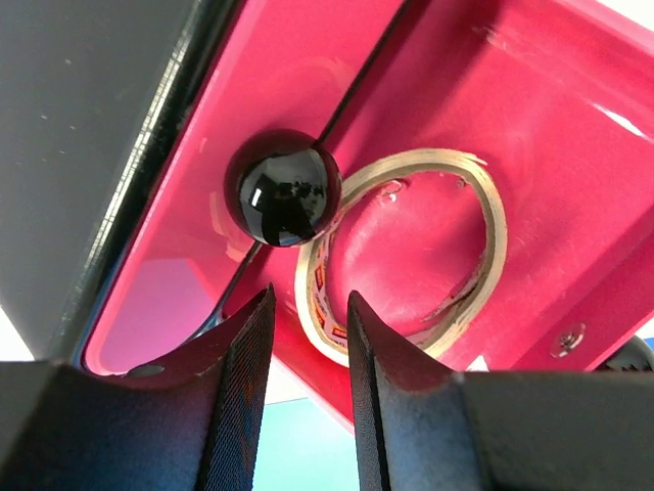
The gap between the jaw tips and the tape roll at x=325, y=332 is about 3.8 centimeters.
